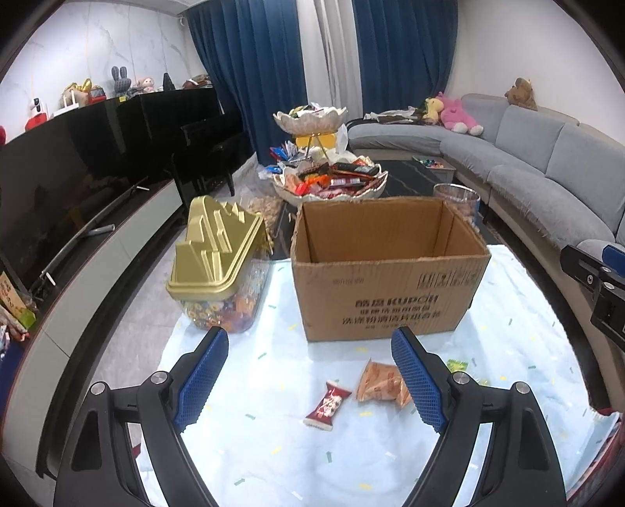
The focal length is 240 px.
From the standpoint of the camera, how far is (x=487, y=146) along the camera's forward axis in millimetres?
1300

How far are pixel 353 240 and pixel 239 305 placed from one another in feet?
0.675

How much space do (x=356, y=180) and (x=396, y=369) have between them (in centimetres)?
39.5

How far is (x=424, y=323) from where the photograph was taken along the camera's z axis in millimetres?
295

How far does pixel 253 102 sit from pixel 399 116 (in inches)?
58.90

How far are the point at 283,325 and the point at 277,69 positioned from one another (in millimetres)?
2578

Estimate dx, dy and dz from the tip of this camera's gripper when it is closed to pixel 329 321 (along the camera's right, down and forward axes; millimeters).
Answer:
(25, 36, 166)

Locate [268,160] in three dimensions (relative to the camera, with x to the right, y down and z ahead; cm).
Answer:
(-46.6, -117.5, 250.1)

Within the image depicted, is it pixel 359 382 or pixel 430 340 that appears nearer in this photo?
pixel 359 382

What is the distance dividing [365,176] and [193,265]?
0.399m

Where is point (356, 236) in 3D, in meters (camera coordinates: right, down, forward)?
(0.076, -0.046, 0.378)

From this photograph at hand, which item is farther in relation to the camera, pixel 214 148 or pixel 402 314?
pixel 214 148

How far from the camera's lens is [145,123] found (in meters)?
1.150

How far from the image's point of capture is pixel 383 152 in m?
1.691

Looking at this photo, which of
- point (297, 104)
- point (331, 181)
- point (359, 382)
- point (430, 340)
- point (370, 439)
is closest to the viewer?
point (370, 439)

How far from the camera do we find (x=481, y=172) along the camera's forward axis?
1065 mm

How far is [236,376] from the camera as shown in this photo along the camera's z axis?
302 mm

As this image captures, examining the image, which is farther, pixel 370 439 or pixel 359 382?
pixel 359 382

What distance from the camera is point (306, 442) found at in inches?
8.82

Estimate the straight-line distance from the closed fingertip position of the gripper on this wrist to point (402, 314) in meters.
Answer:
0.193

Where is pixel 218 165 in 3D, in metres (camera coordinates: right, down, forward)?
(-0.757, -0.836, 1.785)

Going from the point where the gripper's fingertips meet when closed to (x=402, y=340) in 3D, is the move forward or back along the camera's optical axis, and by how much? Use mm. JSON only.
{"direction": "back", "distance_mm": 31}

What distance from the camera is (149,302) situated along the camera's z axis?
1.038m

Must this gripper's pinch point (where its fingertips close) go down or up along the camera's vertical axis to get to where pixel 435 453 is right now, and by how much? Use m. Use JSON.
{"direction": "down", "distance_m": 0.017}

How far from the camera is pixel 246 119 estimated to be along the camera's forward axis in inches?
86.82

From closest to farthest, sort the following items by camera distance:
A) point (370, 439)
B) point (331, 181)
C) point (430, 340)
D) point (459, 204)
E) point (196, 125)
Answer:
point (370, 439) < point (430, 340) < point (459, 204) < point (331, 181) < point (196, 125)

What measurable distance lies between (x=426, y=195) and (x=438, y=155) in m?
1.307
